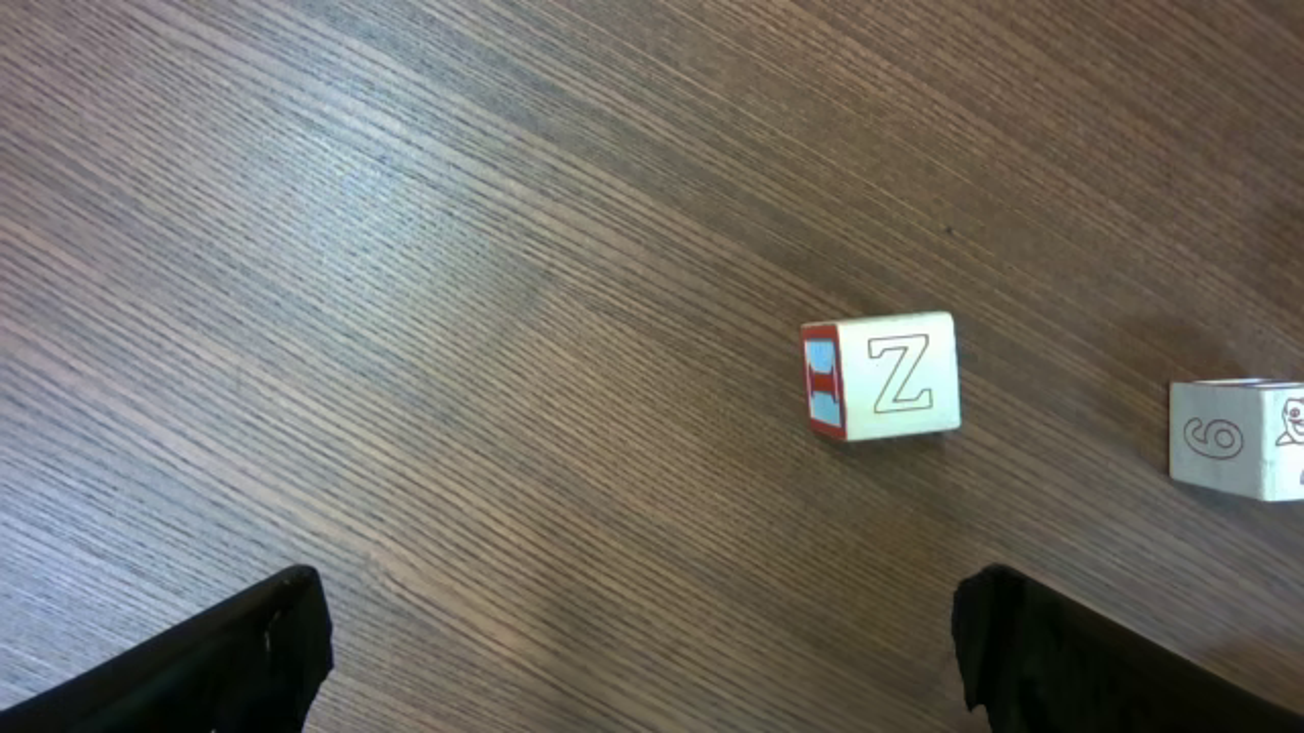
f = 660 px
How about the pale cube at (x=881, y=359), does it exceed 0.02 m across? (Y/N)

Y.

